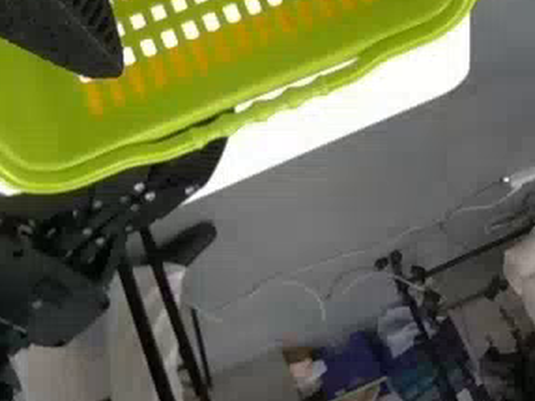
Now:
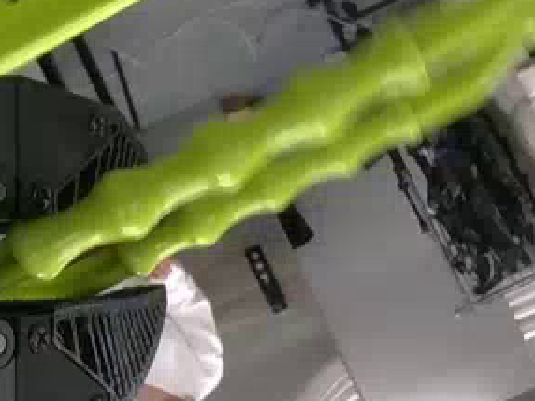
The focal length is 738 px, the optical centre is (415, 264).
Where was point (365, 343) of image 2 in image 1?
out of view
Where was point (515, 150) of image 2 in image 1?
out of view
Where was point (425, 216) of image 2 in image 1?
out of view
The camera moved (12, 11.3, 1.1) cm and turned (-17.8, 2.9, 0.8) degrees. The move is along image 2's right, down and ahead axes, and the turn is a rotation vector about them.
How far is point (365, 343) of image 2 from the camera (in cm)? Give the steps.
Match in image 1: out of view, so can't triangulate
Depth by eye ≈ 515.1 cm
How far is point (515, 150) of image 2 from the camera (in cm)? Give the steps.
Match in image 1: out of view, so can't triangulate
Depth by eye ≈ 347.4 cm
